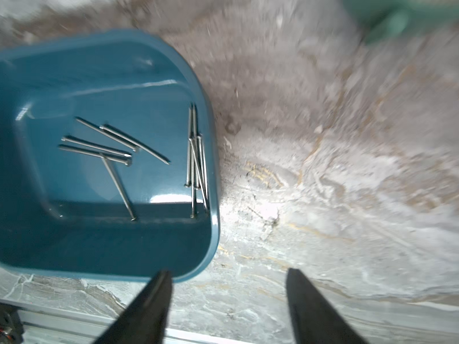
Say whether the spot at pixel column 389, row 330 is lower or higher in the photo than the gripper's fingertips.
lower

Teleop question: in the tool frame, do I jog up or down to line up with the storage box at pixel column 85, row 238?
down

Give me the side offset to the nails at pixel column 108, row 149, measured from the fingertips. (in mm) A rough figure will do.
left 136 mm

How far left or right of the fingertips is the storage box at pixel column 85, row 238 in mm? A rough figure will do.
left 167 mm

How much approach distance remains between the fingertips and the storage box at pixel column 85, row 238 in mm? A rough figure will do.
97 mm

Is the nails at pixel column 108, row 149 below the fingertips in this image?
no

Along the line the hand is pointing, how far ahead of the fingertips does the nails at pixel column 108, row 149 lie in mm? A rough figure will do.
130 mm

